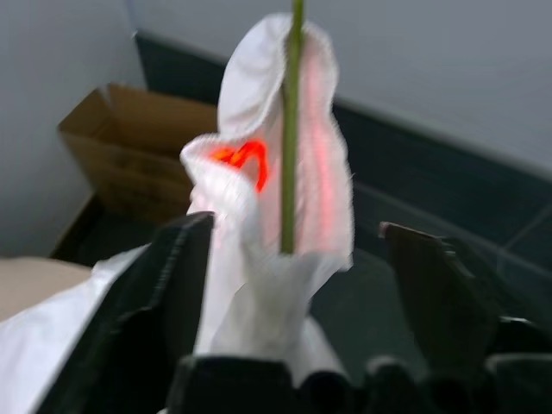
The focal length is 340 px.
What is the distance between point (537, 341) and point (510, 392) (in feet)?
0.050

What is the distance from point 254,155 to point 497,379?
11.8 cm

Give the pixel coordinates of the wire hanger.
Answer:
(292, 129)

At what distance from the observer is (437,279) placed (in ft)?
0.253

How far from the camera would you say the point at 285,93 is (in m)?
0.146

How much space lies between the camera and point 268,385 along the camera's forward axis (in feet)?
0.165

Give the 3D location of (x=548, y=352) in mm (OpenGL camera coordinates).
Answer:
(49, -26, -60)

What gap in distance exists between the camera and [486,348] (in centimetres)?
6.3

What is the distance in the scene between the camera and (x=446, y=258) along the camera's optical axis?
2.99 inches

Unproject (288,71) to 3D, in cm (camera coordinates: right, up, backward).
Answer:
(0.7, 5.9, -14.8)

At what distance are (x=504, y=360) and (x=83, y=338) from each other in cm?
7.2

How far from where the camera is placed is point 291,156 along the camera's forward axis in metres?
0.144

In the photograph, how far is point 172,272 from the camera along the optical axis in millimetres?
67

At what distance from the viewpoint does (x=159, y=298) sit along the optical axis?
0.200 ft
